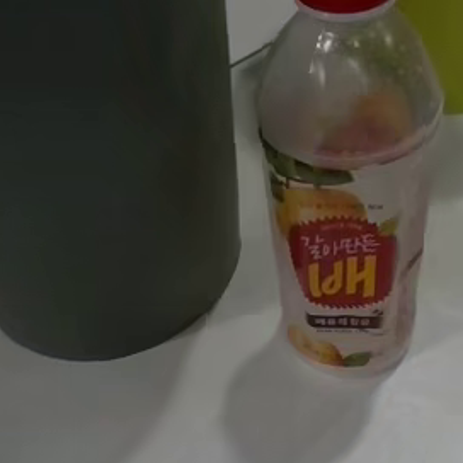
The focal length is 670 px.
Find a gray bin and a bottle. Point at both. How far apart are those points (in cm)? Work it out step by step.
Gray bin: pixel (51, 104), depth ≈ 21.9 cm
Bottle: pixel (346, 155), depth ≈ 21.8 cm
Offset in the image plane ≈ 9.8 cm
Depth offset = 21.9 − 21.8 = 0.1 cm
Distance = √(offset in the image plane² + depth offset²) = √(9.8² + 0.1²) = 9.8 cm
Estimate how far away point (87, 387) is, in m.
0.35
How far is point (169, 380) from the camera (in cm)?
34.6
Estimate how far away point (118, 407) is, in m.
0.34
